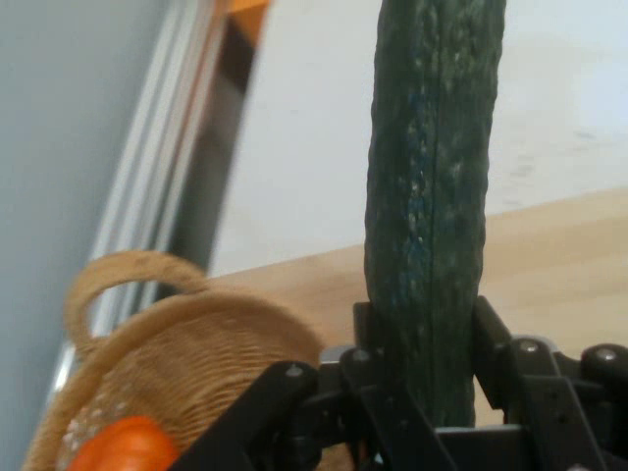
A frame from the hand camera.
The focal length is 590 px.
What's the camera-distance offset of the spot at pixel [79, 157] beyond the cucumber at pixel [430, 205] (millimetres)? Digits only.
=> 475
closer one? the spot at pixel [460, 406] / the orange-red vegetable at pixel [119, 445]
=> spot at pixel [460, 406]
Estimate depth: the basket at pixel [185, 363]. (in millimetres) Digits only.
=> 426
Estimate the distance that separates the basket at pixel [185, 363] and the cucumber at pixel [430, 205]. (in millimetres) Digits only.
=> 314
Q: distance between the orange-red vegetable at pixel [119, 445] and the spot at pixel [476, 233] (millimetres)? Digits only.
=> 310
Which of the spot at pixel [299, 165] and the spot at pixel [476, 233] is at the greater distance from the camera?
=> spot at pixel [299, 165]
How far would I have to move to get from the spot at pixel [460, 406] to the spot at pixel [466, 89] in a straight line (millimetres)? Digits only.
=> 86
